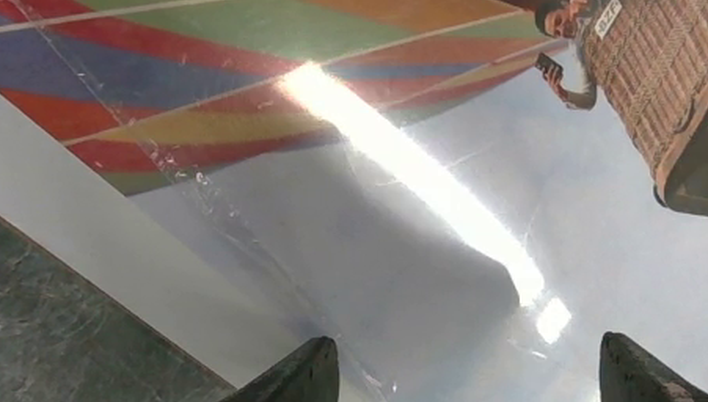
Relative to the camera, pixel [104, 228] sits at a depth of 13.8 cm.
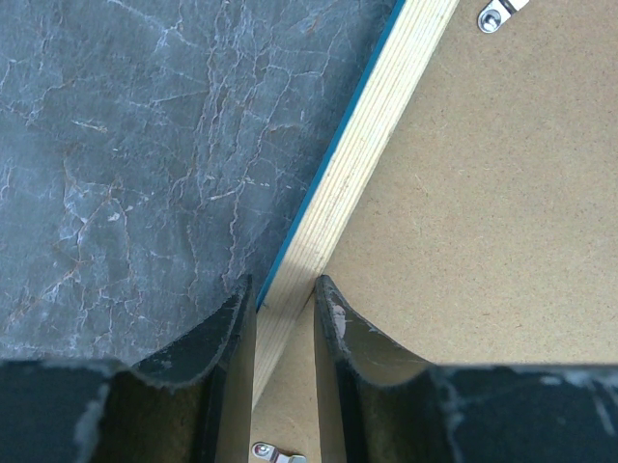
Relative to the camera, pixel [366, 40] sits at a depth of 14.0 cm.
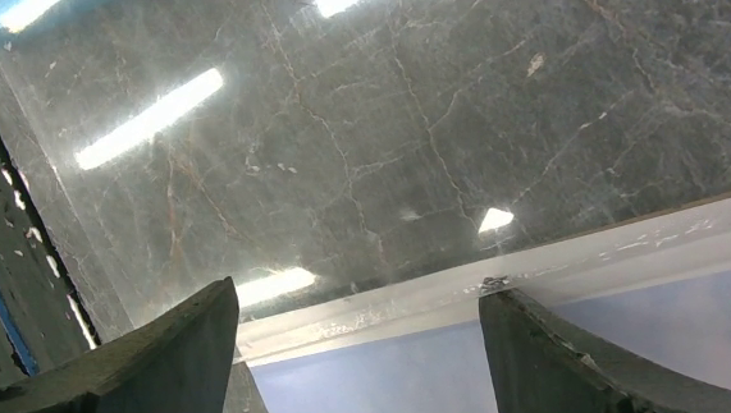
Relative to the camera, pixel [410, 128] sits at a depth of 15.7 cm.
